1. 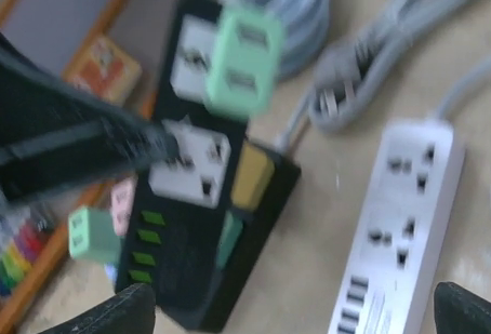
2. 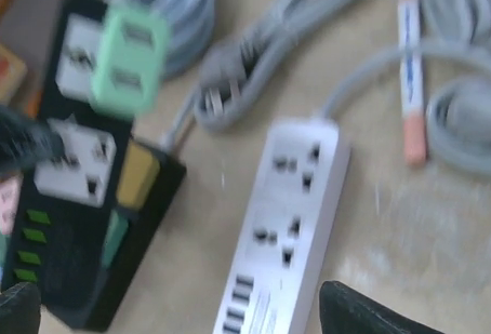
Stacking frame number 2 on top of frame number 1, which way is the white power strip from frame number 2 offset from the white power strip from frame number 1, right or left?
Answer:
Left.
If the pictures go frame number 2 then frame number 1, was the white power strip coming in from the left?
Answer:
Yes.
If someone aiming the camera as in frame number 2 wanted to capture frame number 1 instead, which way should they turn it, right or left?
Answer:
Left.
